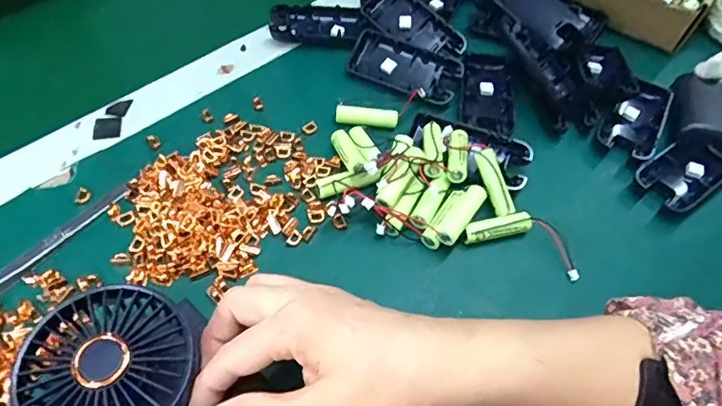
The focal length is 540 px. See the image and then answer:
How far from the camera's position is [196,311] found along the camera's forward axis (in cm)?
33.6

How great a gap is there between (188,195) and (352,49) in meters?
0.210

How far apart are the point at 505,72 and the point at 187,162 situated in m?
0.280

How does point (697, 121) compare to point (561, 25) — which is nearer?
point (697, 121)

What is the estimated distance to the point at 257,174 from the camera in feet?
1.345

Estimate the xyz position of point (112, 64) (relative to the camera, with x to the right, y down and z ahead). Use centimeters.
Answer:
(-51.7, -28.8, 110.6)

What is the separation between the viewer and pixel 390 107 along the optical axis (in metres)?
0.459

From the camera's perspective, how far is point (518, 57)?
0.464 m

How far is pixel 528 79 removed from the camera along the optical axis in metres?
0.457

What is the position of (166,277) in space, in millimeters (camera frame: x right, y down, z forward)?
(-128, 49, 351)

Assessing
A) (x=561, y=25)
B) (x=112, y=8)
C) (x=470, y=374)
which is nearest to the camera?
(x=470, y=374)

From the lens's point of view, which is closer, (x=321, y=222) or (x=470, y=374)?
(x=470, y=374)

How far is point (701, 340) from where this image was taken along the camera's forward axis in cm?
27.9

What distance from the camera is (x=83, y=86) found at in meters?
1.091

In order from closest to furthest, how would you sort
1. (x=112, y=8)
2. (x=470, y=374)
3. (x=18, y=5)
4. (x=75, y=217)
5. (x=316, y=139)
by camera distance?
(x=470, y=374)
(x=75, y=217)
(x=316, y=139)
(x=18, y=5)
(x=112, y=8)

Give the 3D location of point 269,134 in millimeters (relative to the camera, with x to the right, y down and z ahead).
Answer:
(-74, -55, 431)

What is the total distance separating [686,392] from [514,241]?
154mm

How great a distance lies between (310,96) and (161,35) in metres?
0.803

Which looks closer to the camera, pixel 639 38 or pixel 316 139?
pixel 316 139

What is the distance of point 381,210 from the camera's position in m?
0.378

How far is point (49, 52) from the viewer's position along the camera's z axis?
1015 millimetres

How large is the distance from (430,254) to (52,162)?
293mm

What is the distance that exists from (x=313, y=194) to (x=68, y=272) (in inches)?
6.85
